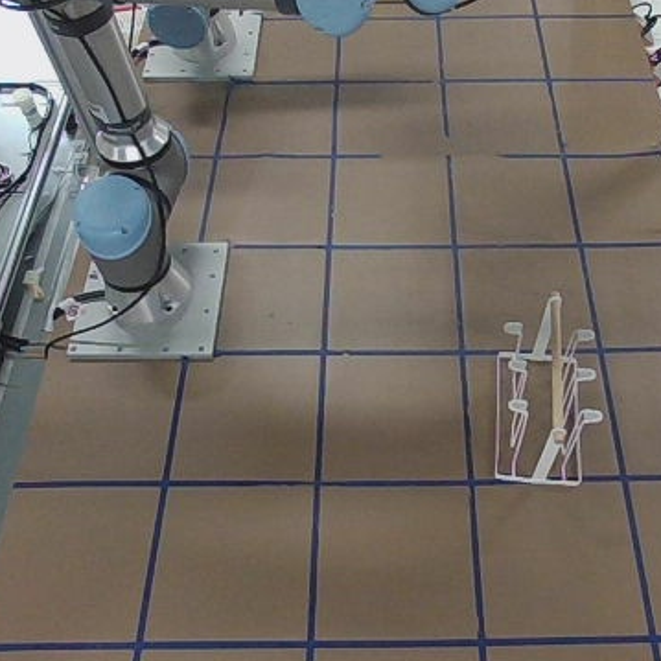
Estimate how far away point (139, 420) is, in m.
1.120
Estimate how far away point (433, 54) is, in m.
1.584
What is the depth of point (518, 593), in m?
0.977
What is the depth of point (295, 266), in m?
1.275
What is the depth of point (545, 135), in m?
1.449
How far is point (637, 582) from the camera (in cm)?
98.2
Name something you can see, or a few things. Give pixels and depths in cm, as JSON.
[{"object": "white wire cup rack", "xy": [534, 424], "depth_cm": 110.5}]
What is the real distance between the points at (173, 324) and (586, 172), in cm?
87.4
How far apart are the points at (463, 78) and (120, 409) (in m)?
1.050
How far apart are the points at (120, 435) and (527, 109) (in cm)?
108.4
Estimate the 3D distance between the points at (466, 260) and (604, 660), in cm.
72.1
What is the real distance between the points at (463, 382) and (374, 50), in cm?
90.7
